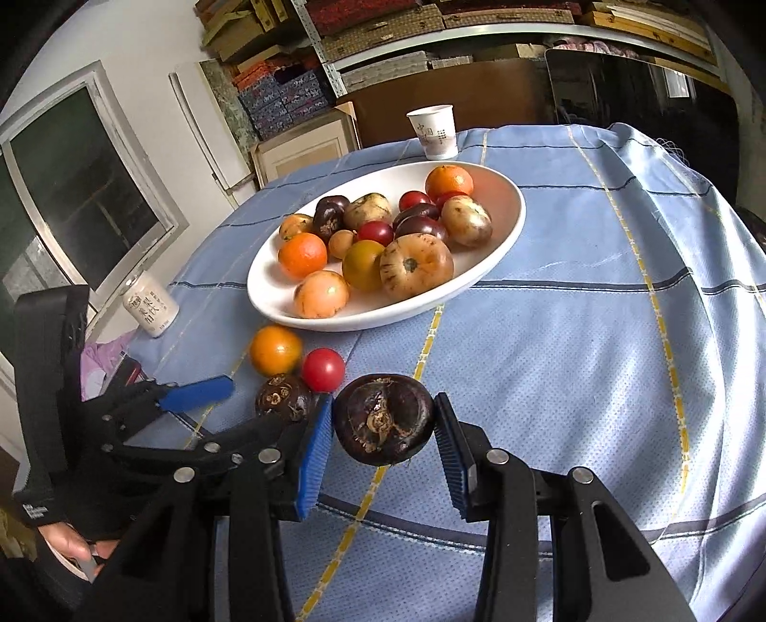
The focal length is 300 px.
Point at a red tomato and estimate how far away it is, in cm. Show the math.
Location: (323, 370)
Edges: (301, 369), (344, 370)
Apparent size = √((344 − 301)² + (370 − 369)²) = 43 px
Real size ≈ 2.7 cm
Distance from the camera = focal length × real size / apparent size = 300 × 2.7 / 43 = 18.8 cm
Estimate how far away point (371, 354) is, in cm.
19.6
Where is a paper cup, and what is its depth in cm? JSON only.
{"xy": [434, 122], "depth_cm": 35.8}
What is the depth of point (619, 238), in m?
0.186
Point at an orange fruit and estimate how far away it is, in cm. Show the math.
Location: (301, 255)
Edges: (283, 268), (323, 241)
Apparent size = √((323 − 283)² + (268 − 241)²) = 48 px
Real size ≈ 4.2 cm
Distance from the camera = focal length × real size / apparent size = 300 × 4.2 / 48 = 26.2 cm
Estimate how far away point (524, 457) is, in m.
0.122
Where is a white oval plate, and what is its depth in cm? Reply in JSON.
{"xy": [269, 288], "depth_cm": 25.4}
